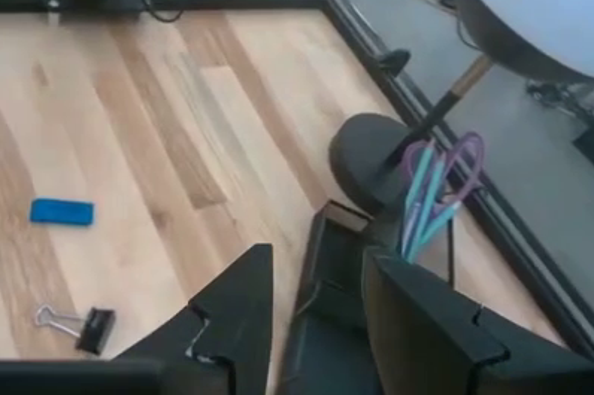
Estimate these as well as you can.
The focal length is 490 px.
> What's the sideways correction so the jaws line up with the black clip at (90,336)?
15.1 cm to the left
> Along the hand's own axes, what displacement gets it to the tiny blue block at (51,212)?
20.1 cm to the left / 11.3 cm down / 28.1 cm forward
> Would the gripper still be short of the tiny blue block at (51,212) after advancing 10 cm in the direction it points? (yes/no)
Yes
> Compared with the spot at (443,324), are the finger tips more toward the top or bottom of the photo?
Top
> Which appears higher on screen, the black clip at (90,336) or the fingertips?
The fingertips
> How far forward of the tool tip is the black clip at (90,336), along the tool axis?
20.7 cm
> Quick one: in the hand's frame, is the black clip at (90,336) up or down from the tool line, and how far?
18.4 cm down
